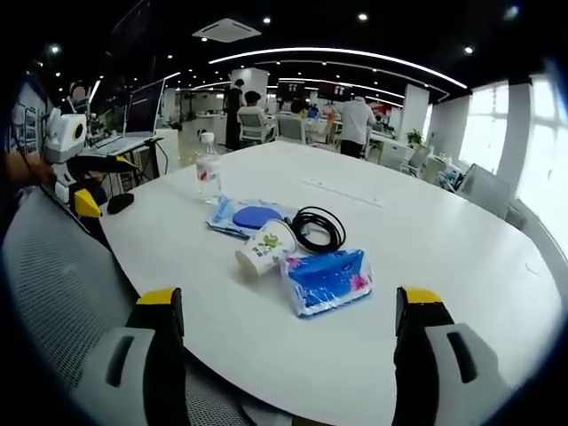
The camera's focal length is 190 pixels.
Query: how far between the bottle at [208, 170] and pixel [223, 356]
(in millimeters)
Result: 384
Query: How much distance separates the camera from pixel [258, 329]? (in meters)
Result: 0.203
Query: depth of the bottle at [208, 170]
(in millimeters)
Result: 413
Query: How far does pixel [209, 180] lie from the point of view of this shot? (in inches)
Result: 16.8
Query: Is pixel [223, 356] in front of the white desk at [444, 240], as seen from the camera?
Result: yes
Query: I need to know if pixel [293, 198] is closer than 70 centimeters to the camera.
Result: yes
